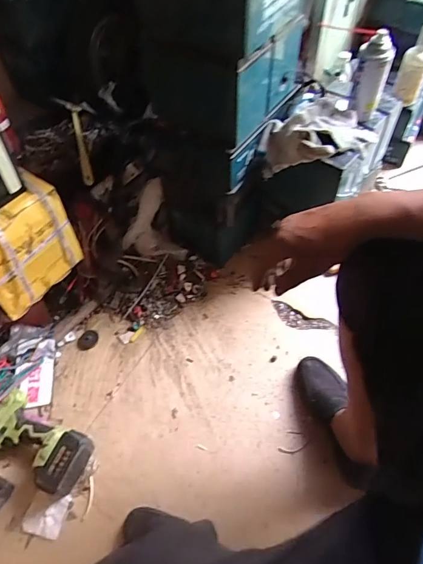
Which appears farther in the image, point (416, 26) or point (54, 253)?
point (416, 26)

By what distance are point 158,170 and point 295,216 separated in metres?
0.61

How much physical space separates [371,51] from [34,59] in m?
0.88

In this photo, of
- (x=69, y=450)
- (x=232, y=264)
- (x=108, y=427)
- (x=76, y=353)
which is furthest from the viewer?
(x=232, y=264)

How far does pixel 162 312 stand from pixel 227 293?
178 millimetres

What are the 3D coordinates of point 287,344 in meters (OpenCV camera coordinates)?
(0.183, 0.149, 0.966)

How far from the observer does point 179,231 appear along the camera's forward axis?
3.582 feet

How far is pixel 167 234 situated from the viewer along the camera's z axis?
1114 mm

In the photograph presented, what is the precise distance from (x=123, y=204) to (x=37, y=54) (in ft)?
1.58

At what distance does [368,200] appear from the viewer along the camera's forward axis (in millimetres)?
467

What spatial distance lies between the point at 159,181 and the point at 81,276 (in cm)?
30.9

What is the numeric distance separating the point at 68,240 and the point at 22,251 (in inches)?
3.99

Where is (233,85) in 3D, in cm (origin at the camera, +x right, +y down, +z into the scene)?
(4.8, -43.2, 87.8)

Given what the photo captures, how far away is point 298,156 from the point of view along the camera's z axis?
2.658 feet

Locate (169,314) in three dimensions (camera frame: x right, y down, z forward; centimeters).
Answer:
(-10.8, 8.3, 102.4)

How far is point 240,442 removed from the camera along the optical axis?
0.85 metres

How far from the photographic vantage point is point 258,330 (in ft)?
3.25

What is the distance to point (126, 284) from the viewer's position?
103.9cm

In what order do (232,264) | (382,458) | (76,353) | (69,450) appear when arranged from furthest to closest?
1. (232,264)
2. (76,353)
3. (69,450)
4. (382,458)

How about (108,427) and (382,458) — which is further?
(108,427)

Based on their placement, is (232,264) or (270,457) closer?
(270,457)

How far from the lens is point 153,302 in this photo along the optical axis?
3.358 ft

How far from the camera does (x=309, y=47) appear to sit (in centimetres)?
110.6
